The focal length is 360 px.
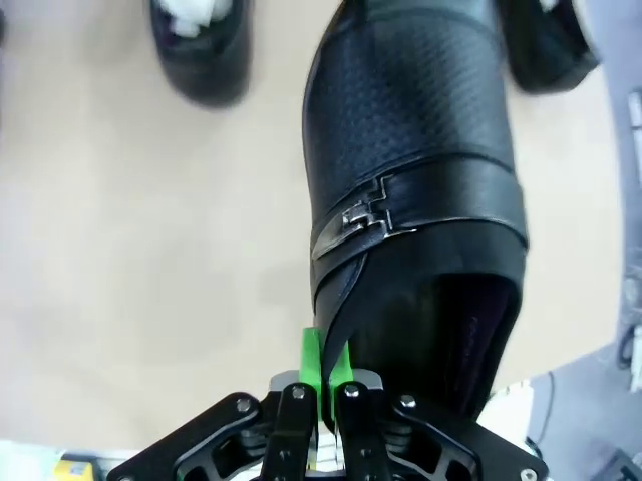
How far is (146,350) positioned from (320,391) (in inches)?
10.12

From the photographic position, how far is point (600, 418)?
1.543m

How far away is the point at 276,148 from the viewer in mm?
300

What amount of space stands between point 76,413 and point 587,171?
0.643 metres

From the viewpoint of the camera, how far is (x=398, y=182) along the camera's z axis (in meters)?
0.113

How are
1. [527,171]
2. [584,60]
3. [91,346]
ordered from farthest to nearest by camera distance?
[527,171] > [91,346] > [584,60]

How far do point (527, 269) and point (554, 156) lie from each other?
0.419 feet

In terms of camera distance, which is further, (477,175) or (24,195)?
(24,195)

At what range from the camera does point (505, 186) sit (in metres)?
0.109

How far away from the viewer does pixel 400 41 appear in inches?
4.85

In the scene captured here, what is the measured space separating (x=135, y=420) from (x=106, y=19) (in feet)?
1.340

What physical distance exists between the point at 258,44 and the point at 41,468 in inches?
29.49

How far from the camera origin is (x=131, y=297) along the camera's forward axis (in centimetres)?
30.1

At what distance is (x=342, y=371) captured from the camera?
0.123 metres

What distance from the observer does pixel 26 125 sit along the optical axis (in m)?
0.265

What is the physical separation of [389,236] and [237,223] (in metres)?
0.217

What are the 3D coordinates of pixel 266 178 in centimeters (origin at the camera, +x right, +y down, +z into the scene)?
(-4.5, -5.8, 30.3)

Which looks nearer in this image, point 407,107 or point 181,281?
point 407,107

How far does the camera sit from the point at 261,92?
293 millimetres

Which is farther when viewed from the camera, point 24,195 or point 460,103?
point 24,195

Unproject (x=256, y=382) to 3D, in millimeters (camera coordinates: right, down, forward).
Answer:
(-60, 127, 324)

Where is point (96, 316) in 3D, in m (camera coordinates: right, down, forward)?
(-0.213, 0.066, 0.299)

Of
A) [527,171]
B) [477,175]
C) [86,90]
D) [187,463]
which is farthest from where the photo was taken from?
[527,171]
